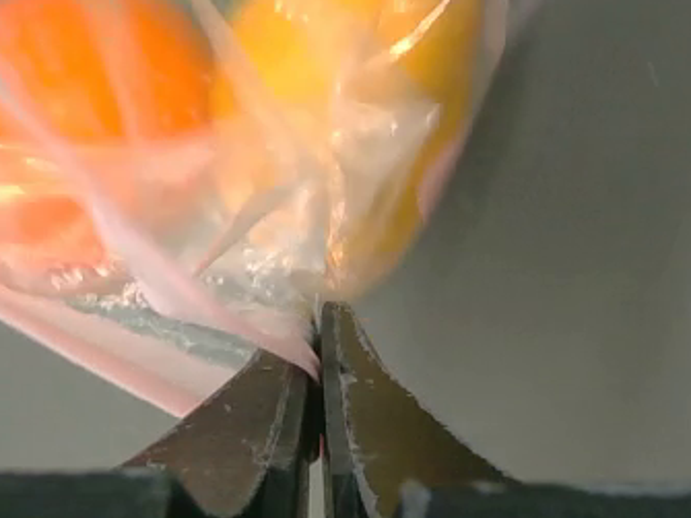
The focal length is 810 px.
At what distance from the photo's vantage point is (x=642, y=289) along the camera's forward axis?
26.9 centimetres

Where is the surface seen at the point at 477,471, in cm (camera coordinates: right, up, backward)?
(1.3, -2.0, -7.9)

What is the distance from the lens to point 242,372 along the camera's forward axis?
0.355 ft

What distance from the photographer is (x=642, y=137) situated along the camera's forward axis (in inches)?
10.92

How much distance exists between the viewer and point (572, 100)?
0.29 m

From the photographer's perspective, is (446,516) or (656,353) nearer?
(446,516)

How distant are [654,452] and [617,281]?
0.183 ft

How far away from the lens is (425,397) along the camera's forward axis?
0.30m

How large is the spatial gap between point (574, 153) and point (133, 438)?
224 millimetres

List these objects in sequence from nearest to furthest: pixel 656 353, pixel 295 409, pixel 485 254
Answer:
pixel 295 409 < pixel 656 353 < pixel 485 254

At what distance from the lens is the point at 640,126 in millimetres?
278

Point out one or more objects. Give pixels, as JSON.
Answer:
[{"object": "pink strip", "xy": [238, 327]}]

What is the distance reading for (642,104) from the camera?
27.9cm

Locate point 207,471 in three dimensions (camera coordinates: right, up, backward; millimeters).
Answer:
(-13, -20, -77)

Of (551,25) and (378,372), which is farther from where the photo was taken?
(551,25)

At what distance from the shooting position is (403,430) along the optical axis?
0.294 ft

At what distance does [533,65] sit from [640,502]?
0.28 m

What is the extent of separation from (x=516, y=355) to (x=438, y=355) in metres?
0.03
